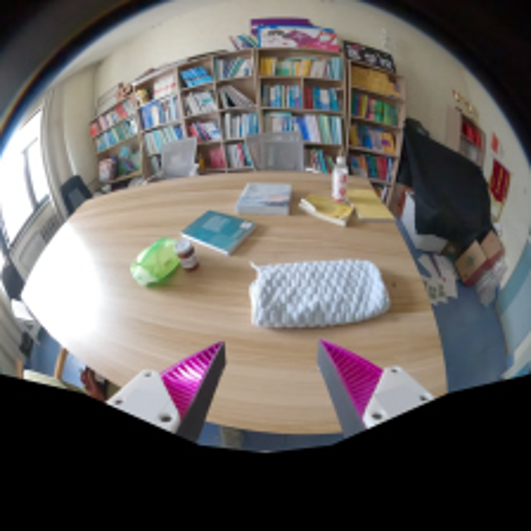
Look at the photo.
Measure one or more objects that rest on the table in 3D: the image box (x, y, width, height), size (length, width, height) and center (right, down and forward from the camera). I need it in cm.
white quilted pouch: [249, 261, 142, 66], [35.5, 18.5, 5.0], [14.0, 6.9, 51.4] cm

